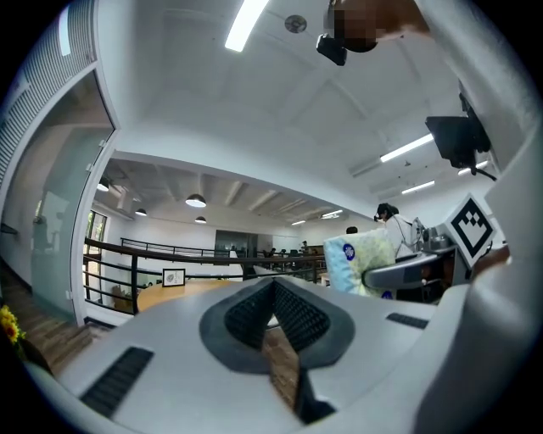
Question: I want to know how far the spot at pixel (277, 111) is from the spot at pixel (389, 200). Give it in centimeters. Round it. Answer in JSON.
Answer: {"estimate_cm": 595}

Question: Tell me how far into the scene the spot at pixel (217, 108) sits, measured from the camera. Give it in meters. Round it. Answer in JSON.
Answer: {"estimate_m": 1.74}

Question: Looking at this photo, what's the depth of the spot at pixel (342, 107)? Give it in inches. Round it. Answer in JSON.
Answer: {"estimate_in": 72}

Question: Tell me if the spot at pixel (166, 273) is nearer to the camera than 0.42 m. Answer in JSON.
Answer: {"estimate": false}

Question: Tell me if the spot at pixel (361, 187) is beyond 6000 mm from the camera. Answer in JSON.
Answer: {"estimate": false}

